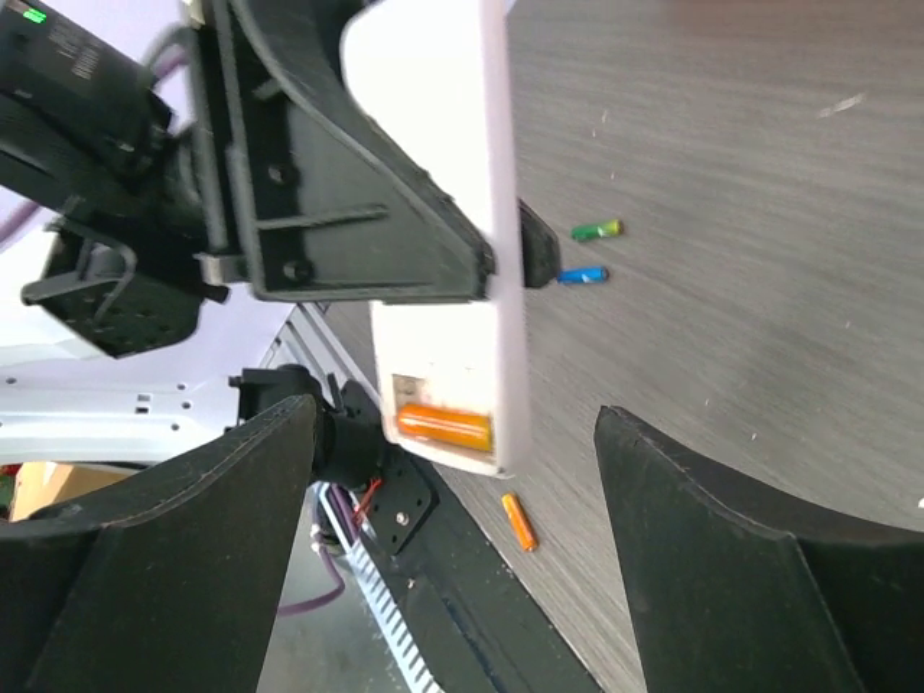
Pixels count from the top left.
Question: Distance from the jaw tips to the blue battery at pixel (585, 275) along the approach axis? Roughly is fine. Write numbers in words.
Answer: twenty-three centimetres

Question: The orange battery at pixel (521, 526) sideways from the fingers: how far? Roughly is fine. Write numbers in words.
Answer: right four centimetres

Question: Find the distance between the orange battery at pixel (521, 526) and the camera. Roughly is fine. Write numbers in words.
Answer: forty centimetres

